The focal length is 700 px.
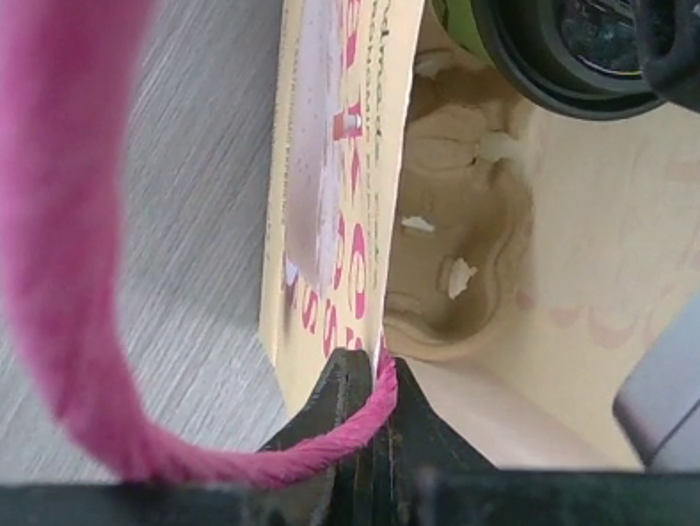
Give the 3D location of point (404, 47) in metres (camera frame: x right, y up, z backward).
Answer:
(0.009, 0.035, -0.112)

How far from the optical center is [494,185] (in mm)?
353

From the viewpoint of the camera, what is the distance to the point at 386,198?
115 mm

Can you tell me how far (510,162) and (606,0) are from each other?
158mm

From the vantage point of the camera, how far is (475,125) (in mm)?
347

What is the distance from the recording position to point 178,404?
384mm

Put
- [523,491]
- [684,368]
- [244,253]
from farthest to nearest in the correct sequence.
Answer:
[244,253] → [684,368] → [523,491]

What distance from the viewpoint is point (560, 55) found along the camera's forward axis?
19.8cm

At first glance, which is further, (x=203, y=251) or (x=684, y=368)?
(x=203, y=251)

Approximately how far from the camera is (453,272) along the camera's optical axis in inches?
14.34

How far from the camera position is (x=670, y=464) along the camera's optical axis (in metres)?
0.078

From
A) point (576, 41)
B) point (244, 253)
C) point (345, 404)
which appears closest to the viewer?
point (345, 404)

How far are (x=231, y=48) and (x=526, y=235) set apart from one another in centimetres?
17.3

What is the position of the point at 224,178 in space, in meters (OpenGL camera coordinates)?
(-0.064, 0.043, -0.365)

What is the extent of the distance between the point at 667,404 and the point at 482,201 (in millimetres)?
280

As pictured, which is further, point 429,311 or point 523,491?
point 429,311

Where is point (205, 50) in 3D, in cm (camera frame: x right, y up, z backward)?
(-7.1, 10.5, -35.2)

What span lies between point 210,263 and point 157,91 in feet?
0.297

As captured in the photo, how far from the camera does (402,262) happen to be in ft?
1.194

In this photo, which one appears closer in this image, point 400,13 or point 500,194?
point 400,13

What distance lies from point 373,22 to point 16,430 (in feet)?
1.078

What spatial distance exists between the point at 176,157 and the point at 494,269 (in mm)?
171

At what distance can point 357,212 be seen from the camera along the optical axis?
5.39 inches
